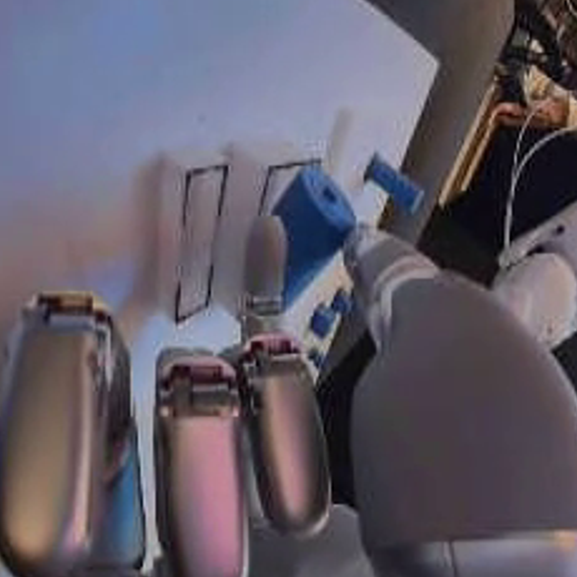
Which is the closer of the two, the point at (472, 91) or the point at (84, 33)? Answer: The point at (84, 33).
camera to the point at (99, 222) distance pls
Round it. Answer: 4 inches.
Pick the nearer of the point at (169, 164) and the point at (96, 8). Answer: The point at (96, 8).
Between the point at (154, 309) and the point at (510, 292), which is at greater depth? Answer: The point at (510, 292).
